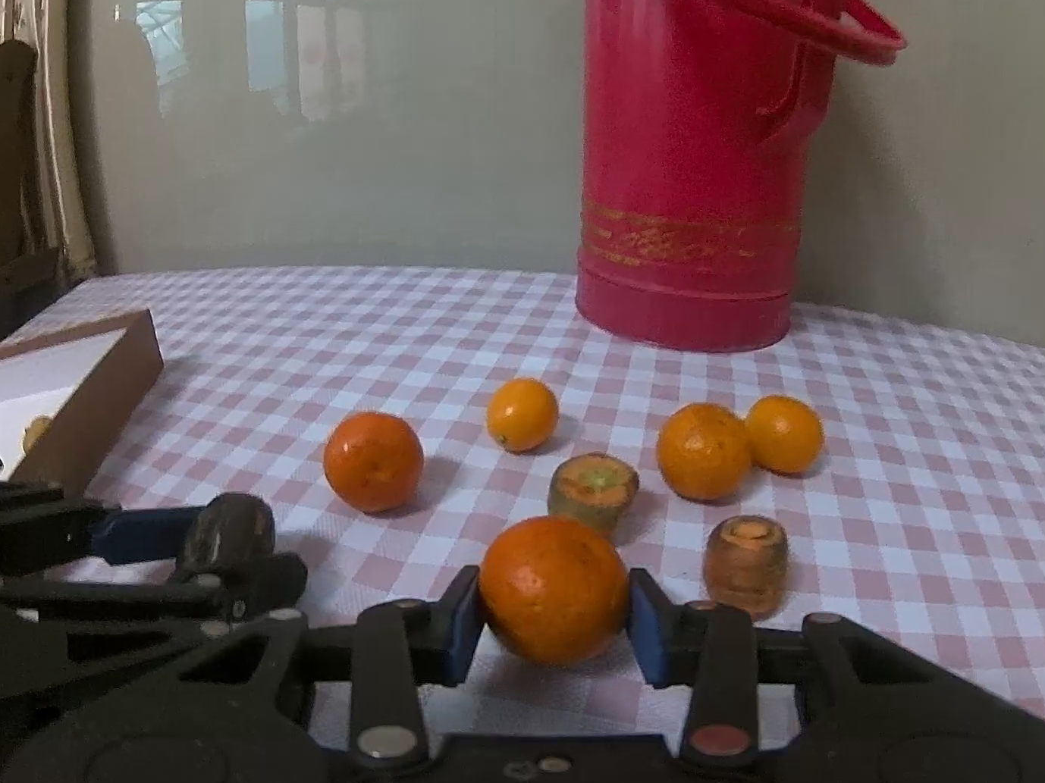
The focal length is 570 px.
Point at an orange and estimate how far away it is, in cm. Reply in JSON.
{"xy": [554, 583], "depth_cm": 11.6}
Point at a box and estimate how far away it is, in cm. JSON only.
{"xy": [83, 378], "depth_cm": 22.2}
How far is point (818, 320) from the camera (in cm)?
38.4
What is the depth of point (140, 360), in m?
0.29
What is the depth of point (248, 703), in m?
0.06
